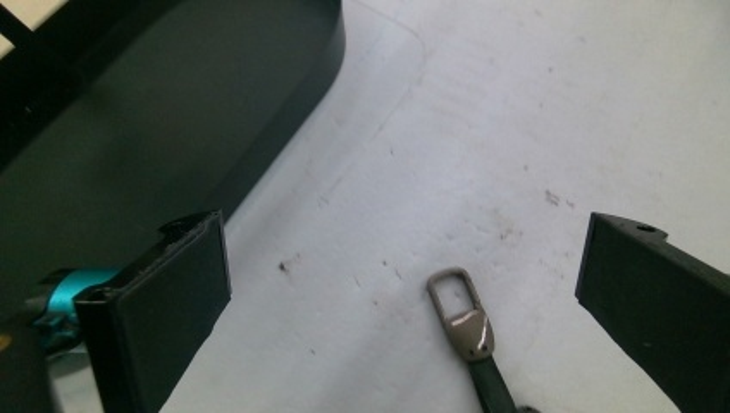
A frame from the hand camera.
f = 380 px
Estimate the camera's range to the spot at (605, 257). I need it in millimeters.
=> 88
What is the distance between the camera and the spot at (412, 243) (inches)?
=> 7.5
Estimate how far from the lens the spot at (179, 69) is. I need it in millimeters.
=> 233
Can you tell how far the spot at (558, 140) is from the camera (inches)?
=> 8.2
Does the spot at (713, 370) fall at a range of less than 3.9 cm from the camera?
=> no
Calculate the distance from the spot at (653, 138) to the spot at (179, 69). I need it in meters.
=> 0.282
